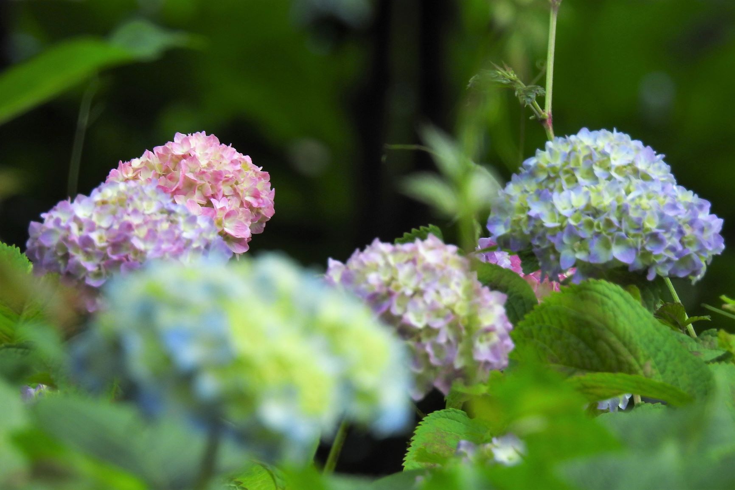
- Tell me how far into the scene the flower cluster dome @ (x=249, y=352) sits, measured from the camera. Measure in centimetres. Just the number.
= 65.6
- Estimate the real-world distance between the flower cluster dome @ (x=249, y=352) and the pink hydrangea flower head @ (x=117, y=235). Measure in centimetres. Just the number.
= 35.4
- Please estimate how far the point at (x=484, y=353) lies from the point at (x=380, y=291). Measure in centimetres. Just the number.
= 8.5
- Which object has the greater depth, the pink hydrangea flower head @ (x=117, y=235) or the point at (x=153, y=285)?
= pink hydrangea flower head @ (x=117, y=235)
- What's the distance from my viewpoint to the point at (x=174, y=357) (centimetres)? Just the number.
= 65.8
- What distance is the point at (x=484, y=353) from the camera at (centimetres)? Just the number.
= 91.5
